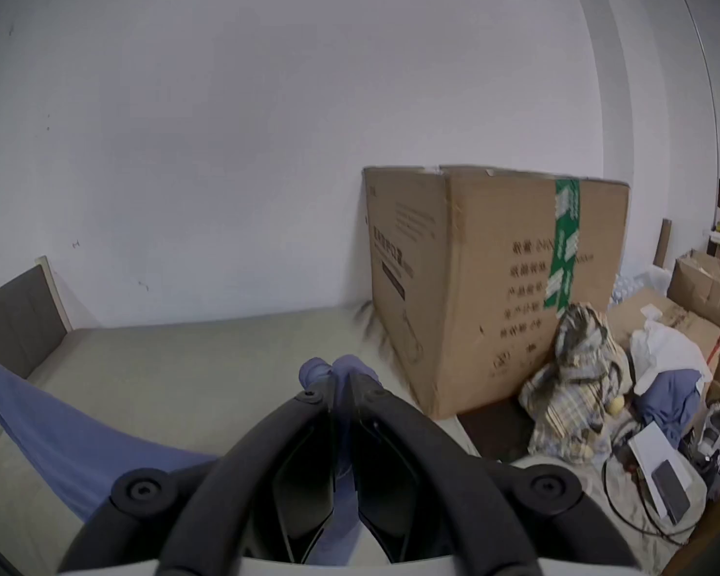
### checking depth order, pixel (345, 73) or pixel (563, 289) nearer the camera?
pixel (563, 289)

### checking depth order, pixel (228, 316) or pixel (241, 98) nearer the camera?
pixel (241, 98)

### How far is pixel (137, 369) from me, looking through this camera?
68.7 cm

